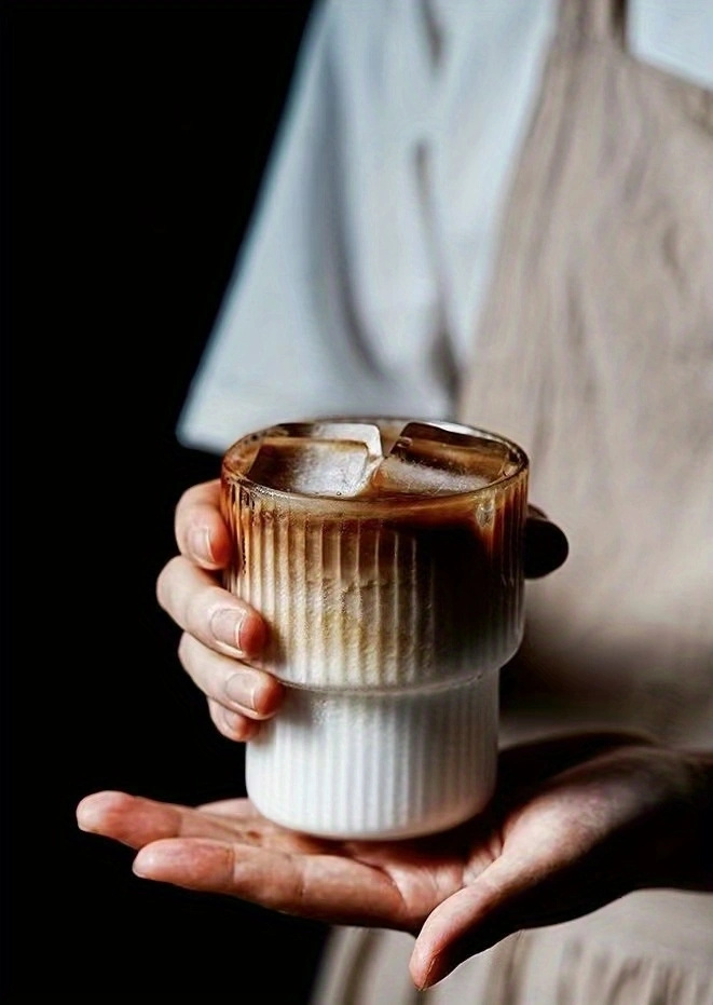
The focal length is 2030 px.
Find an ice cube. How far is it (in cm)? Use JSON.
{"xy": [440, 462], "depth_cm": 51.0}
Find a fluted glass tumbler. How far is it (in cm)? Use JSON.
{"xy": [380, 615], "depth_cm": 48.5}
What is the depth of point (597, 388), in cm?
66.9
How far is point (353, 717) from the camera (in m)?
0.51
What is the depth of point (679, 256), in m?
0.65
